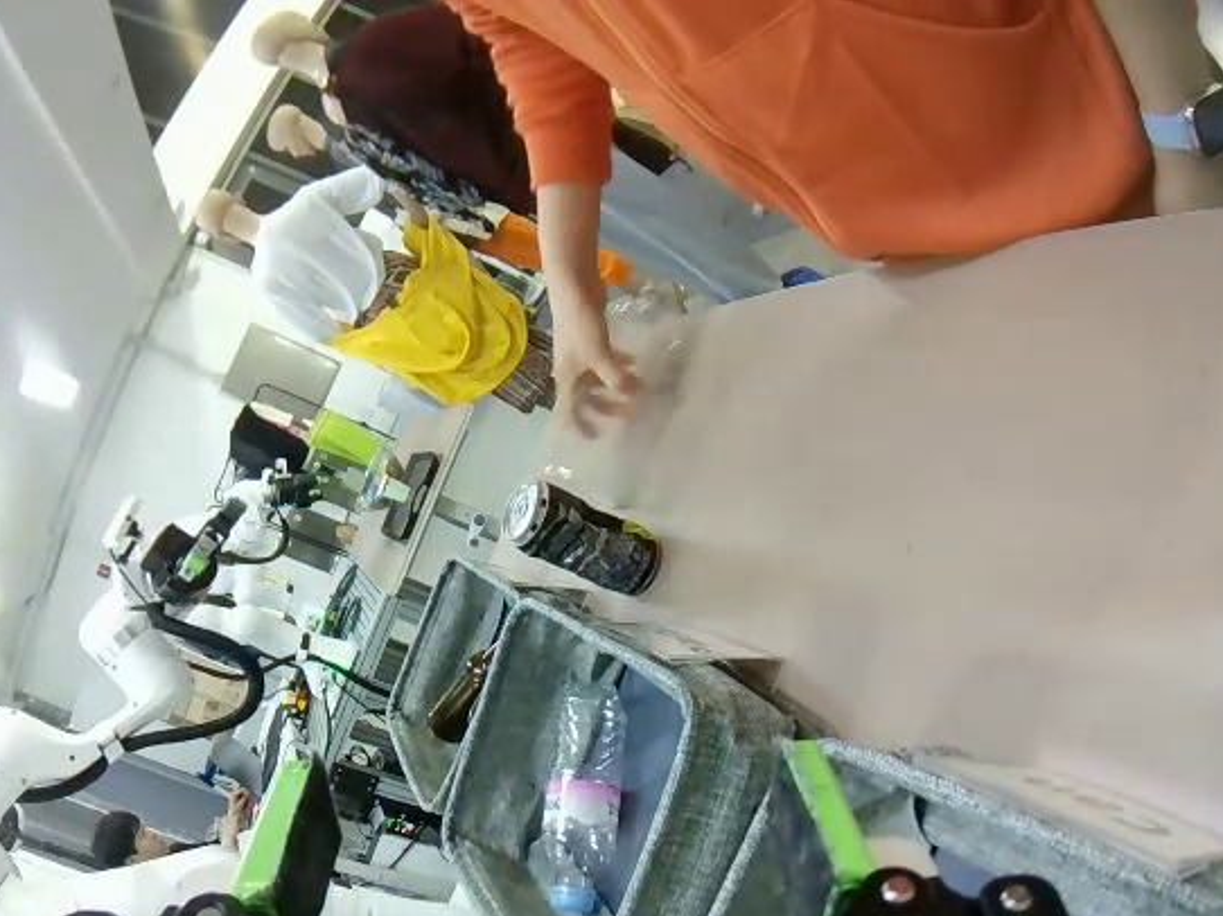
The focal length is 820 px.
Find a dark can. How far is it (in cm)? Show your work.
Pixel: (551, 526)
Edge pixels: (507, 504), (654, 573)
Span in pixels = √((654 - 507)² + (573 - 504)²) = 162 px
Physical span ≈ 13.6 cm
Distance = focal length × physical span / span in pixels = 820 × 13.6 / 162 = 68.8 cm
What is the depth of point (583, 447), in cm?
96.0
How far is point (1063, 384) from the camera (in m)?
0.358
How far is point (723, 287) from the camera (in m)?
2.191
